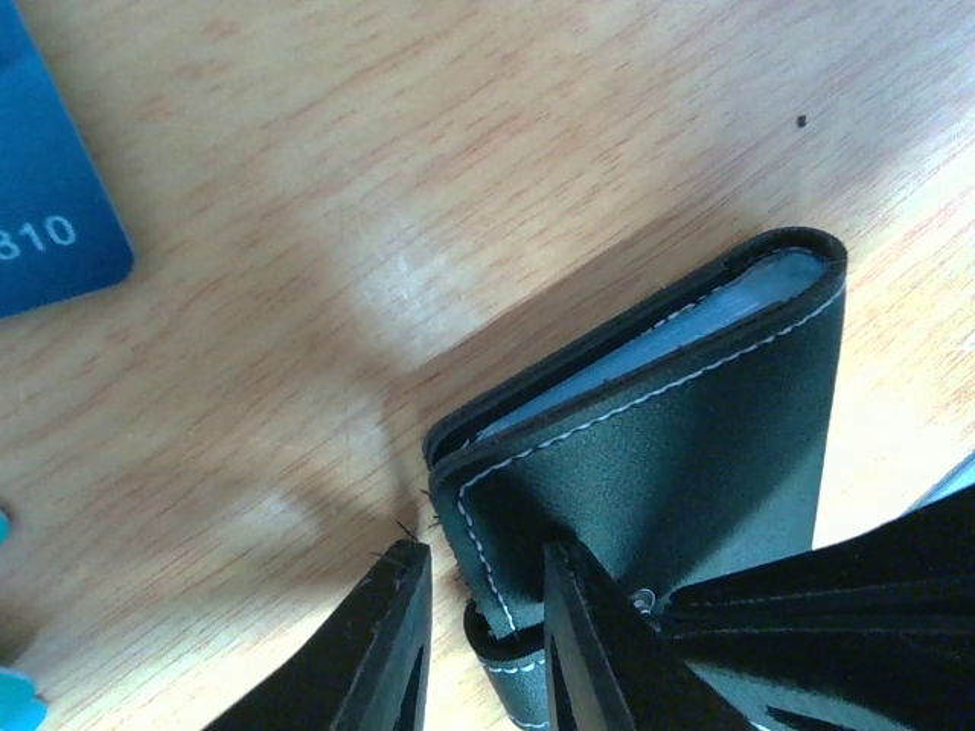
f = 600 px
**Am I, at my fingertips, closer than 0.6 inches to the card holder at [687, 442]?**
No.

